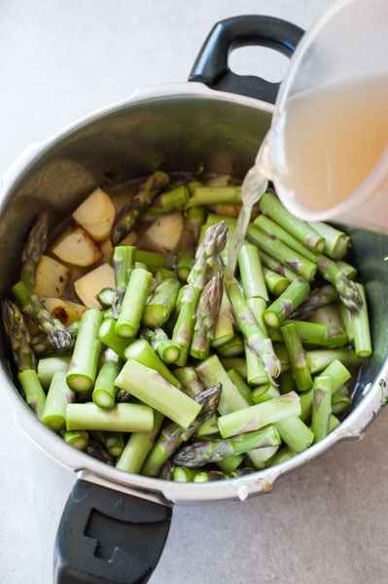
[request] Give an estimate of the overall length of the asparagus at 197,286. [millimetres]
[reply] 79 mm.
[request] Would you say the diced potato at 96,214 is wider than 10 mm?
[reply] Yes.
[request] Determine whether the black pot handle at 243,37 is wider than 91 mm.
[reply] No.
